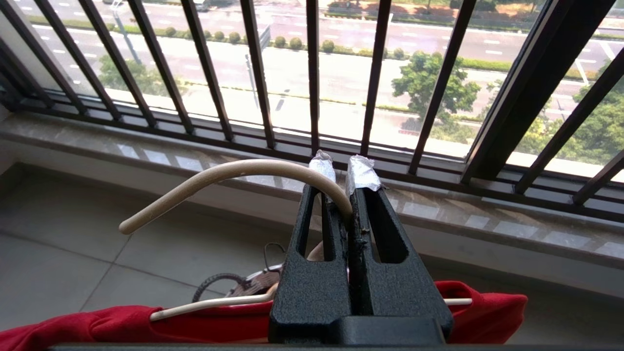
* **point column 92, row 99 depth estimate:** 1.077 m.
